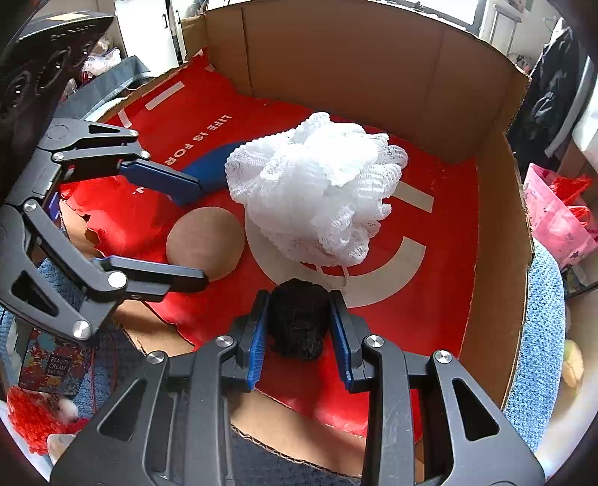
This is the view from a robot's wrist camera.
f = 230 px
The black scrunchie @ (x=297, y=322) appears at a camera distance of 10 centimeters.
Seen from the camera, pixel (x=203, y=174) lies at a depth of 16 centimeters.
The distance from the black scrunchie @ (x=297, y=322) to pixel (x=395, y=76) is 22 centimeters.
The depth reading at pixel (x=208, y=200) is 17 centimeters.
